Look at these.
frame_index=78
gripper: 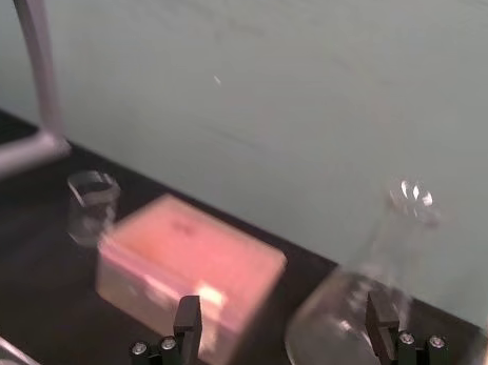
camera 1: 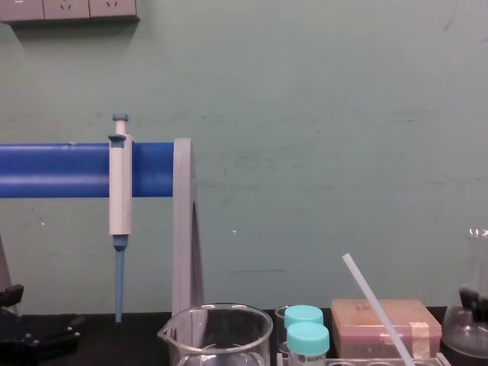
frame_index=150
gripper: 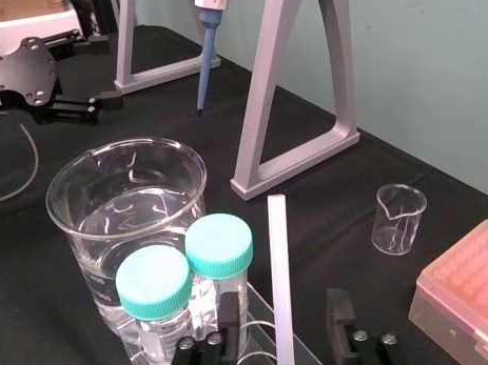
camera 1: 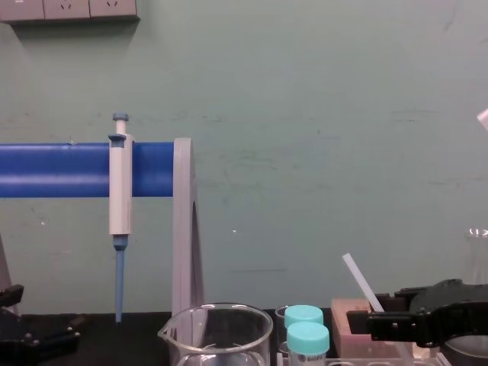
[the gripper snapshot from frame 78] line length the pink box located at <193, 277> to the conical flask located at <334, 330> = 10.5 cm
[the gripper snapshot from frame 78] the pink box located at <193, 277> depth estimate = 29.3 cm
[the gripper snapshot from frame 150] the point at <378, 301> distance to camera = 32.1 cm
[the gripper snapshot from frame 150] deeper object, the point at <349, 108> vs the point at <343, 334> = The point at <349, 108>
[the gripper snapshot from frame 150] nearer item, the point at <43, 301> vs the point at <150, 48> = The point at <43, 301>
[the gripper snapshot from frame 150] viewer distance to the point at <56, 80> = 36.9 cm
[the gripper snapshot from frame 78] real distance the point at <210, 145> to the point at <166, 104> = 11.1 cm
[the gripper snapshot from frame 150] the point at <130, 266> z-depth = 20.0 cm
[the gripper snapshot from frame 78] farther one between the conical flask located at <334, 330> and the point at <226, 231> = The point at <226, 231>
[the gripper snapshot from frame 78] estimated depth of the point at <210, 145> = 75.1 cm
